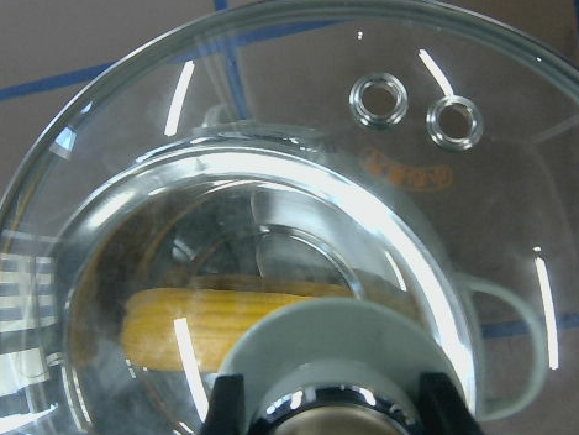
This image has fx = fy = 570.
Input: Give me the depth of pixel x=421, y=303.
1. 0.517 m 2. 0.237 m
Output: 2. 0.237 m
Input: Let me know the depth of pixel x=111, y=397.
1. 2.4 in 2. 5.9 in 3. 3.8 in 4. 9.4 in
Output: 4. 9.4 in
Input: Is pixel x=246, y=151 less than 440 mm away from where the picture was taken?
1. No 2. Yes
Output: 2. Yes
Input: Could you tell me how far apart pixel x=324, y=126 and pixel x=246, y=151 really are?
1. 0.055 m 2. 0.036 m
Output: 2. 0.036 m
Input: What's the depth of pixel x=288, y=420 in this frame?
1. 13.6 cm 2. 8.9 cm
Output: 1. 13.6 cm
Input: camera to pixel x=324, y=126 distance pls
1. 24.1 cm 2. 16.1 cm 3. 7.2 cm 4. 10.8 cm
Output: 1. 24.1 cm
